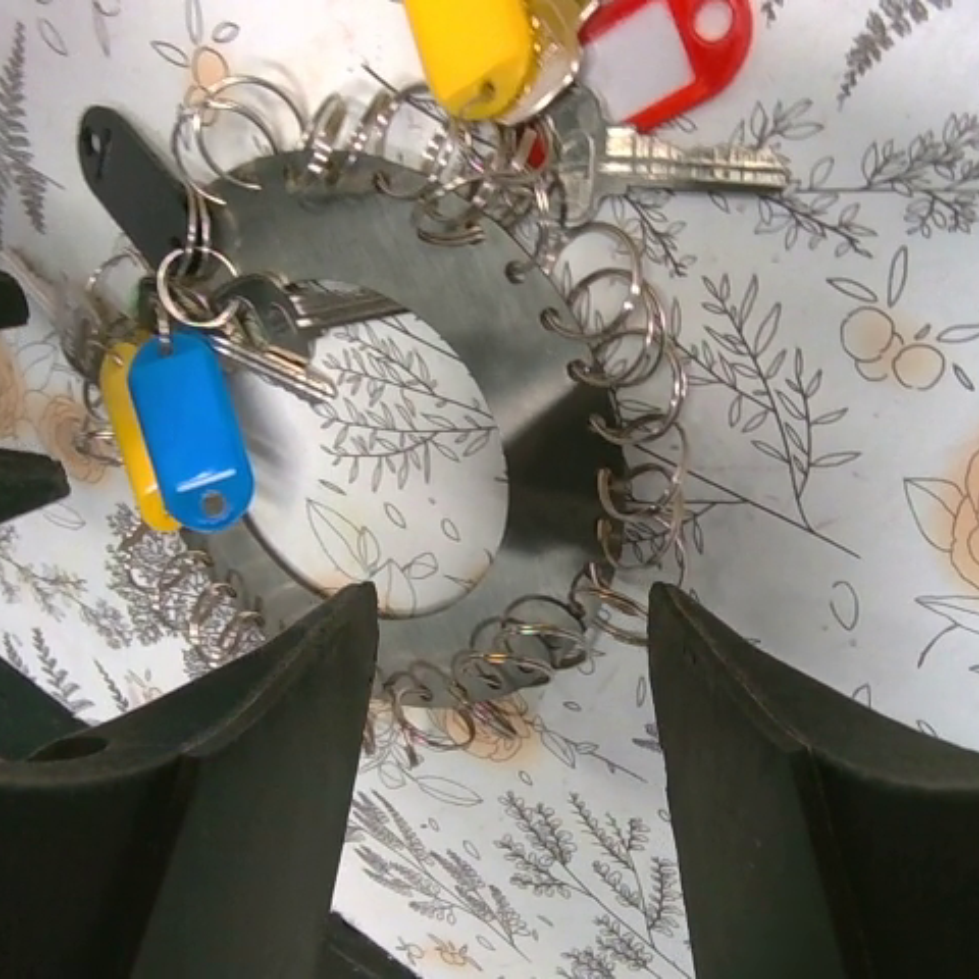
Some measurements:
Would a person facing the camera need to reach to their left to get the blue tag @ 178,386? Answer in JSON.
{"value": "no"}
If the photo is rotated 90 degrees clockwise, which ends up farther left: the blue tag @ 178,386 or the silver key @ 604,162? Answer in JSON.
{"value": "the blue tag"}
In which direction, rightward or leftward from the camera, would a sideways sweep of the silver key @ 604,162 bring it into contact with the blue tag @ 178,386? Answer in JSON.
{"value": "leftward"}
